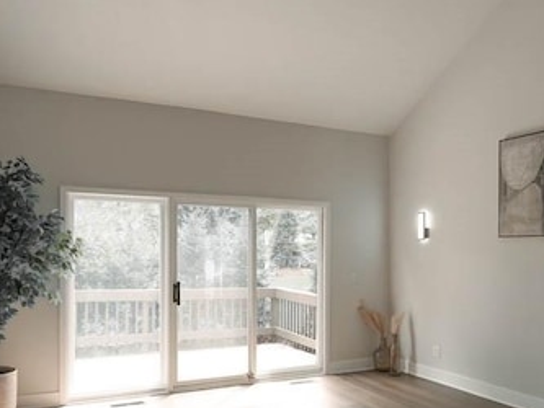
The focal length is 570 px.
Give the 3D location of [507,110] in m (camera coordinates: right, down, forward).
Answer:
(2.19, -0.88, 5.10)

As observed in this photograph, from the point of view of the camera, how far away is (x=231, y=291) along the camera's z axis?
6160 millimetres

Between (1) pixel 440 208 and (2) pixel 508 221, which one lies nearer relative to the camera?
(2) pixel 508 221

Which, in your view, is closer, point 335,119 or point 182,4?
point 182,4

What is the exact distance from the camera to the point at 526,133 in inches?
190

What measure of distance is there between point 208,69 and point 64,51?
1.21 metres

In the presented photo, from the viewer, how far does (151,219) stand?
6.00 metres

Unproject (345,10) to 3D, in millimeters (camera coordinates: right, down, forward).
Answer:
(674, -1728, 5179)

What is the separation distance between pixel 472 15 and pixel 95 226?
4.17 meters

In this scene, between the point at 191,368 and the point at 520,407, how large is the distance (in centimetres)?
327

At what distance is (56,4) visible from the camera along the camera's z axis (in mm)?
4884

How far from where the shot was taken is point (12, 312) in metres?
4.82

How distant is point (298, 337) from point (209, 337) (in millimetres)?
1041

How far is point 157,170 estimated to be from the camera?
5.99 meters

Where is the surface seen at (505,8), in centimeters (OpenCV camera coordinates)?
(219, -184, 518)

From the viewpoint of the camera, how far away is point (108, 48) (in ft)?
17.5

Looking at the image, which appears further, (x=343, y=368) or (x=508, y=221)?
(x=343, y=368)

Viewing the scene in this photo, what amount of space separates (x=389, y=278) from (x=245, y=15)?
351 centimetres

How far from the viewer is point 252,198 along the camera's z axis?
630cm

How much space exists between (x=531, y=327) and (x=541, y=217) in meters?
0.97

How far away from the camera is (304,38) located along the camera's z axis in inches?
214
